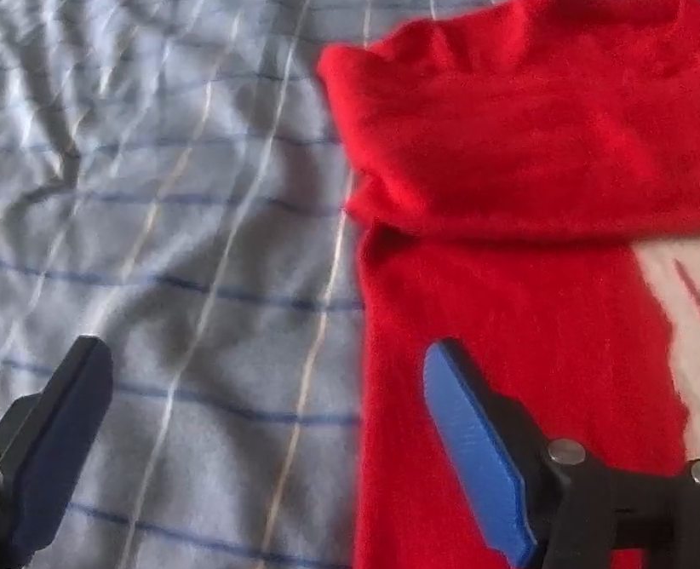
The surface at (677, 238) lies at a distance from the surface at (261, 345) of about 177 mm.
When the surface at (117, 146) and the surface at (23, 303) are compared by camera distance, the farther is the surface at (117, 146).
Between the surface at (83, 405) and the surface at (423, 324), the lens is nearest to the surface at (83, 405).
The distance from the camera to the surface at (261, 345) is 197 mm.
A straight line from the surface at (383, 46) to the surface at (23, 303) would be 245 mm long.
The additional distance from the camera to the surface at (383, 46), beyond the surface at (677, 238), is 96 mm.
